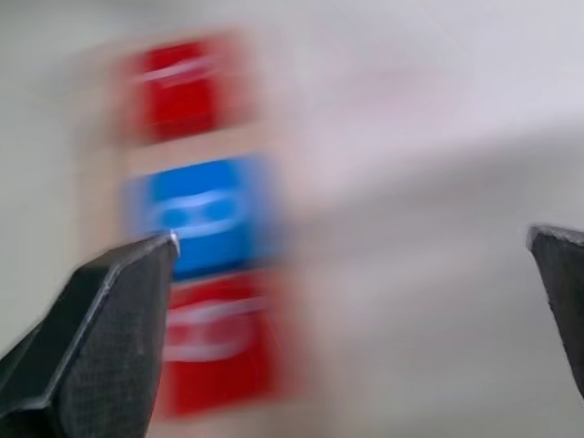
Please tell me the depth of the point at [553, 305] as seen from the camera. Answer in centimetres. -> Around 9.3 centimetres
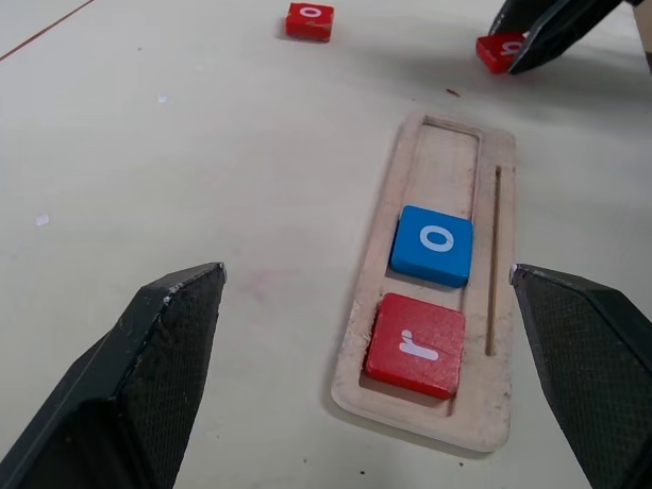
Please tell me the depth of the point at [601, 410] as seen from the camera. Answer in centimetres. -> Around 6.8 centimetres
